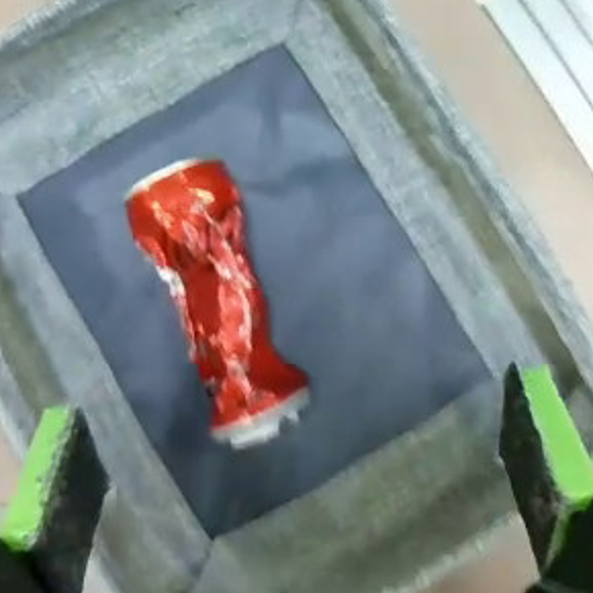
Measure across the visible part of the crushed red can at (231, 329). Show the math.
True span: about 12.5 cm
Endpoints: (167, 166), (273, 434)
Span in the image = sqrt((273 - 167)^2 + (434 - 166)^2) = 288 px
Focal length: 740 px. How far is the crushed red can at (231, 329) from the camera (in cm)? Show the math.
Distance = focal length * true span / span in the image = 740 * 12.5 / 288 = 32.1 cm
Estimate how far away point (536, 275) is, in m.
0.28
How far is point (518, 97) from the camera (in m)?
0.38
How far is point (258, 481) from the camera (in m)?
0.34
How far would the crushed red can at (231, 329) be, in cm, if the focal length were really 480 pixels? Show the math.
Distance = focal length * true span / span in the image = 480 * 12.5 / 288 = 20.8 cm
